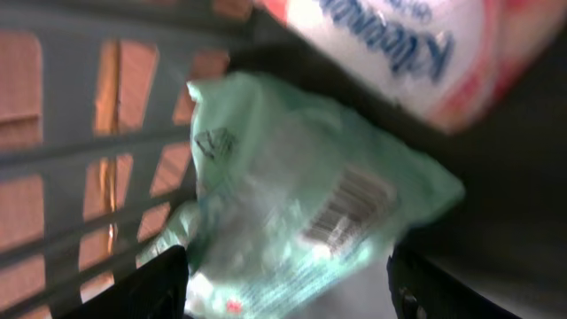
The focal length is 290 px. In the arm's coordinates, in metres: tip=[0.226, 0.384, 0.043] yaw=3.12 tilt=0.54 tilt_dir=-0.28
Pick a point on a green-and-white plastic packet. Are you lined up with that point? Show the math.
Green-and-white plastic packet: pixel (317, 189)
Where the gripper would land: (283, 261)
Gap right in the image ≈ 0.013 m
Gap up in the image ≈ 0.031 m
Image right, in the arm's axes = (cos(yaw), sin(yaw)) = (cos(3.12), sin(3.12)) = (-1.000, 0.022)
Image up, in the arm's axes = (-sin(yaw), cos(yaw)) = (-0.022, -1.000)
Move = gap right * image right + gap up * image up = 0.013 * (-1.000, 0.022) + 0.031 * (-0.022, -1.000) = (-0.014, -0.031) m
New position = tip + move = (0.226, 0.384) + (-0.014, -0.031) = (0.212, 0.353) m
Length of the move = sqrt((-0.014)^2 + (-0.031)^2) = 0.034 m
Lined up (within 0.02 m)? 0.034 >= 0.02, so no
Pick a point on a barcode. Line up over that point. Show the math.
Barcode: pixel (355, 208)
Where the gripper would land: (283, 261)
Gap right in the image ≈ 0.022 m
Gap up in the image ≈ 0.025 m
Image right, in the arm's axes = (cos(yaw), sin(yaw)) = (cos(3.12), sin(3.12)) = (-1.000, 0.022)
Image up, in the arm's axes = (-sin(yaw), cos(yaw)) = (-0.022, -1.000)
Move = gap right * image right + gap up * image up = 0.022 * (-1.000, 0.022) + 0.025 * (-0.022, -1.000) = (-0.023, -0.025) m
New position = tip + move = (0.226, 0.384) + (-0.023, -0.025) = (0.203, 0.359) m
Length of the move = sqrt((-0.023)^2 + (-0.025)^2) = 0.034 m
Already lined up (within 0.02 m)? 0.034 >= 0.02, so no
